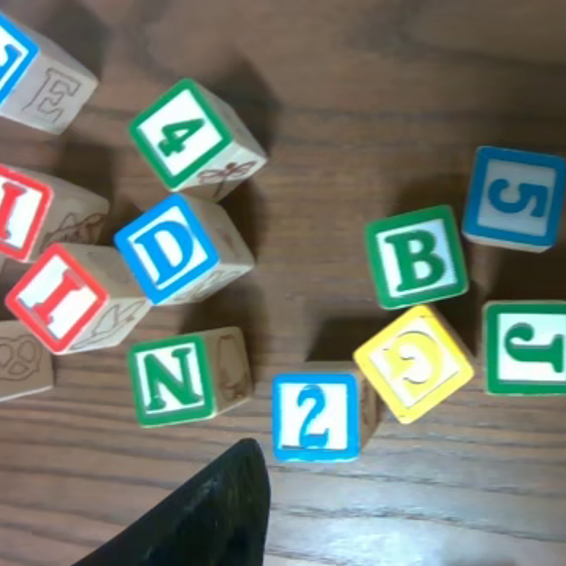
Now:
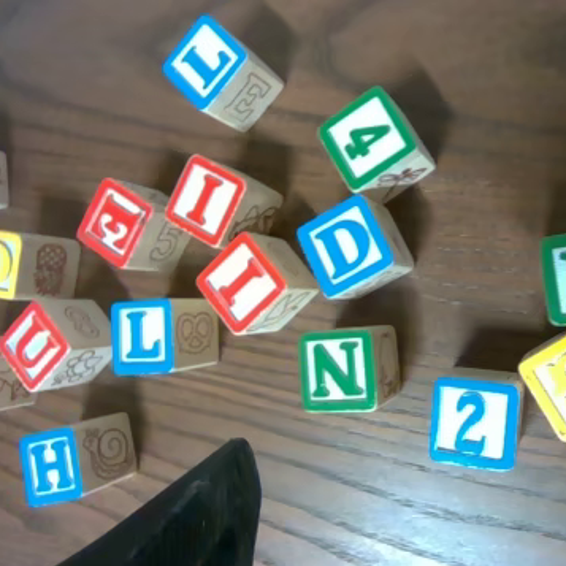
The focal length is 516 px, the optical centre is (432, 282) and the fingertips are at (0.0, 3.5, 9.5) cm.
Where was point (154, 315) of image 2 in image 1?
out of view
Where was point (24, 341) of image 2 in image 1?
out of view
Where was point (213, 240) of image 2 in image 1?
[20, 254]
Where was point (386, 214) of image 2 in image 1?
[217, 212]
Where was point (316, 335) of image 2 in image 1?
[145, 345]
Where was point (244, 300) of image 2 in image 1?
[63, 316]
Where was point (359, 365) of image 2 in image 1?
[193, 371]
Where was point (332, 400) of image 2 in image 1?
[168, 411]
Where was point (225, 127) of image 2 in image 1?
[31, 130]
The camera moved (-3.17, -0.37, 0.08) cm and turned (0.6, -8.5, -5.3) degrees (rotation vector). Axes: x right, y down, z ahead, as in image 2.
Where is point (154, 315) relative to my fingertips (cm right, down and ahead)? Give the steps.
Same point in image 1: out of view, so can't triangulate
Estimated depth ~ 20.9 cm
Right of the camera = (x - centre x) * depth / focal length = (154 - 432) * 20.9 / 516 = -11.3 cm
Down from the camera = (y - centre y) * depth / focal length = (315 - 282) * 20.9 / 516 = 1.3 cm
From the fingertips = (right, down, depth) - fingertips = (-11.3, 1.3, 20.9) - (0.0, 3.5, 9.5) = (-11.3, -2.2, 11.4) cm
Would closing now pinch that exact spot? no
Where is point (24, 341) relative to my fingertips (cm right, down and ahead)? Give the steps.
Same point in image 1: out of view, so can't triangulate
Estimated depth ~ 22.5 cm
Right of the camera ~ -18.0 cm
Down from the camera ~ 2.6 cm
From the fingertips = (right, down, depth) - fingertips = (-18.0, 2.6, 22.5) - (0.0, 3.5, 9.5) = (-18.0, -0.9, 13.0) cm
Would closing now pinch that exact spot? no
